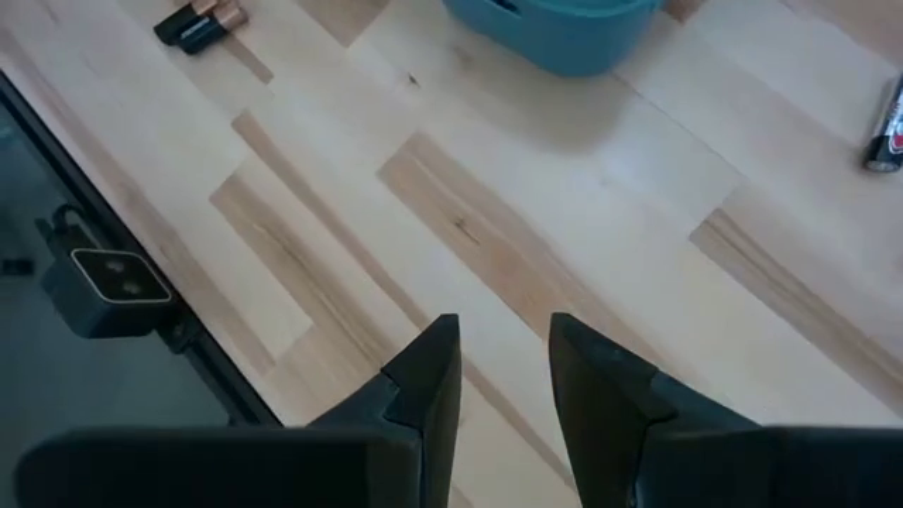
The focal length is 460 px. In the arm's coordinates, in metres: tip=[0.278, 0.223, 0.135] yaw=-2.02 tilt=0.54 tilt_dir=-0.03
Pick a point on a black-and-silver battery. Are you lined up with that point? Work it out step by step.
Black-and-silver battery: at (876, 150)
Going straight down, the gripper lands at: (539, 327)
Error right in the picture ≈ 0.159 m
Error up in the picture ≈ 0.084 m
Picture right, in the arm's axes = (cos(yaw), sin(yaw)) = (cos(-2.02), sin(-2.02)) = (-0.434, -0.901)
Picture up, in the arm's axes = (-sin(yaw), cos(yaw)) = (0.901, -0.434)
Move = error right · picture right + error up · picture up = 0.159 · (-0.434, -0.901) + 0.084 · (0.901, -0.434) = (0.007, -0.180) m
New position = tip + move = (0.278, 0.223) + (0.007, -0.180) = (0.285, 0.043) m
Distance to move = √(0.007² + (-0.180)²) = 0.180 m
Lined up (within 0.02 m)? 0.180 ≥ 0.02, so no
